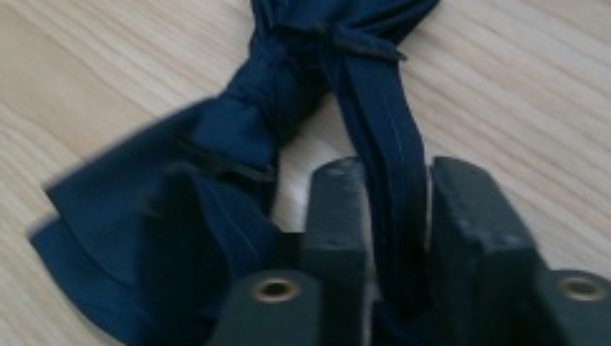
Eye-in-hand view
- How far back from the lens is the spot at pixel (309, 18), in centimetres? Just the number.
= 12.8
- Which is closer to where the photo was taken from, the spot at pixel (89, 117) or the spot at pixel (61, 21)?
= spot at pixel (89, 117)
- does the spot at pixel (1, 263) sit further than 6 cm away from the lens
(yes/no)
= Yes
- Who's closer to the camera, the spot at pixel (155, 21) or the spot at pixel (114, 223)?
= spot at pixel (114, 223)
